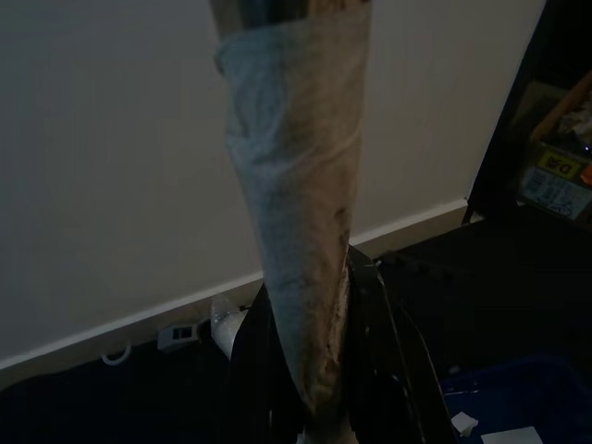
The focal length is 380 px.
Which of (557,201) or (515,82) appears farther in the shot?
(557,201)

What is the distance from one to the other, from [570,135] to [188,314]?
880 millimetres

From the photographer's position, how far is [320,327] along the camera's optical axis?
62 mm

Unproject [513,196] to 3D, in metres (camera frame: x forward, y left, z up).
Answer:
(0.886, -0.506, 0.054)

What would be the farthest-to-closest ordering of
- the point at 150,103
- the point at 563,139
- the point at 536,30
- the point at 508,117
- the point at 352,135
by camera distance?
the point at 563,139 → the point at 508,117 → the point at 536,30 → the point at 150,103 → the point at 352,135

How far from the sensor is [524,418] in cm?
57.9

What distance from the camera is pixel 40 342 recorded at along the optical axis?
612mm

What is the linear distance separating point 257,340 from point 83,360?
2.437ft

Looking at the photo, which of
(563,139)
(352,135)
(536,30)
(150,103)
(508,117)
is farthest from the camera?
(563,139)

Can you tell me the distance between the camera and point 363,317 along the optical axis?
0.225 ft

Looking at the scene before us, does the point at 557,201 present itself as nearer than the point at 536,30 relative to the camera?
No

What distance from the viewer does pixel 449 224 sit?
33.20 inches

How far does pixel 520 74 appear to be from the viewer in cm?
62.2

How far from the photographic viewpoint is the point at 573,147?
808mm

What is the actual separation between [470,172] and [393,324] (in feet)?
2.60

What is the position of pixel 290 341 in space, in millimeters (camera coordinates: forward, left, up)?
(63, 2, -21)

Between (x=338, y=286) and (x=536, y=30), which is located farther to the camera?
(x=536, y=30)

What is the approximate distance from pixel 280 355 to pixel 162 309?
654mm

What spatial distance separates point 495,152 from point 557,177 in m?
0.19

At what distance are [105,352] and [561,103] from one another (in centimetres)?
107.1

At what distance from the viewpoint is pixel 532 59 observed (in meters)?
0.60

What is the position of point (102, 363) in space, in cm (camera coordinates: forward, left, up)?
(66.6, 35.6, -26.0)

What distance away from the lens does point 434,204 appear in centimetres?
79.9
